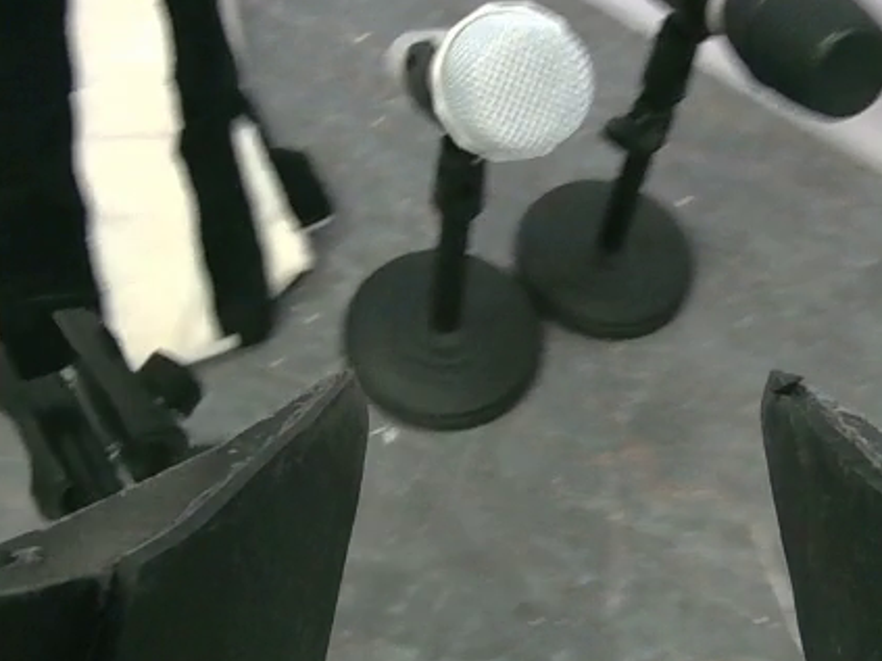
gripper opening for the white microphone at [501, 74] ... 5.1 centimeters
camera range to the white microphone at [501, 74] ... 27.2 centimeters
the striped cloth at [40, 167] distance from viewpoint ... 49.5 centimeters
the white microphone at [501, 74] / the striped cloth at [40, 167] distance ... 35.3 centimeters
